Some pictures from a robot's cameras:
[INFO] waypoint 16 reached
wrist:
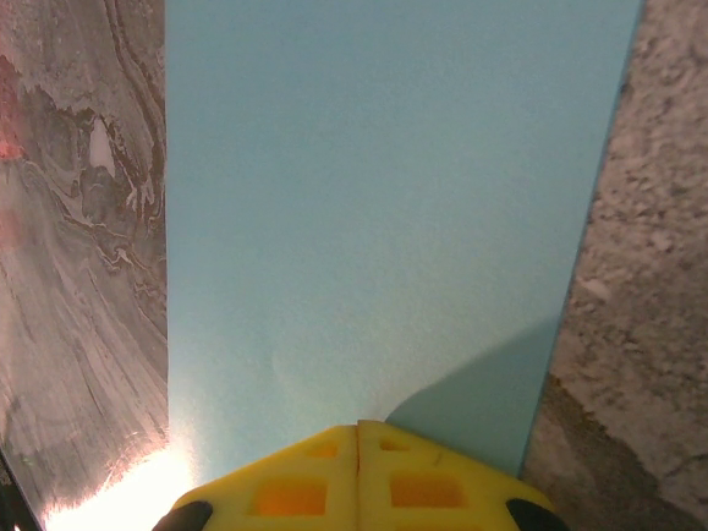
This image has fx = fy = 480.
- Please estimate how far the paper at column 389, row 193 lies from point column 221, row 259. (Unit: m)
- 0.055 meters
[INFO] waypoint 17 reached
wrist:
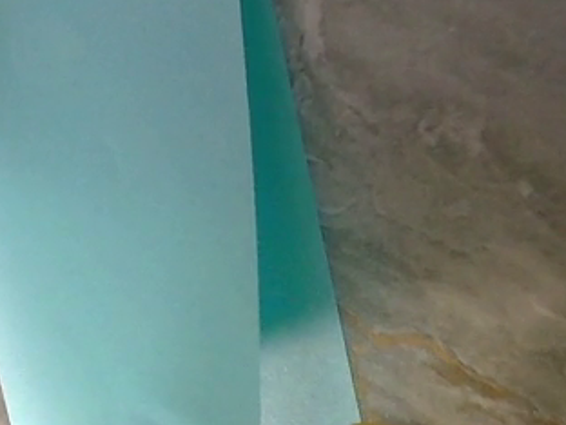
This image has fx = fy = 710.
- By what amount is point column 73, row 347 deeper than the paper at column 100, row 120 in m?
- 0.039 meters
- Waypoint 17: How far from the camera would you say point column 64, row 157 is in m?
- 0.132 meters
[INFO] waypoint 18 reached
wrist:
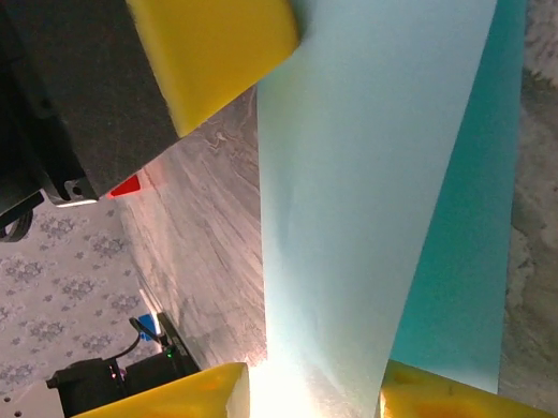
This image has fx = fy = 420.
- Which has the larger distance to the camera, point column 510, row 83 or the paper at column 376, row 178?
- the paper at column 376, row 178
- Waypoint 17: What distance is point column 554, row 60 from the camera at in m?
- 0.068 meters
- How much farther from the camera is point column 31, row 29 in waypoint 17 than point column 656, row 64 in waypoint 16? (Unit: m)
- 0.071 meters
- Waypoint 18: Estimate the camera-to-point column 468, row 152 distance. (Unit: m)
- 0.080 meters
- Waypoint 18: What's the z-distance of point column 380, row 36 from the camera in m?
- 0.093 meters
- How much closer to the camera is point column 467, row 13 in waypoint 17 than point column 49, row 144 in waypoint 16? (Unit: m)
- 0.126 meters
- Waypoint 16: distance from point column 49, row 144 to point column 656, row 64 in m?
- 0.218 meters
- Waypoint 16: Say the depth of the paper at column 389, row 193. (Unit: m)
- 0.081 meters
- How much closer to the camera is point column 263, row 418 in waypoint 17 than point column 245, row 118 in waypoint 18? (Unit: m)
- 0.049 meters
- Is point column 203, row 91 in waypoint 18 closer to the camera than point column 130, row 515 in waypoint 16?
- yes
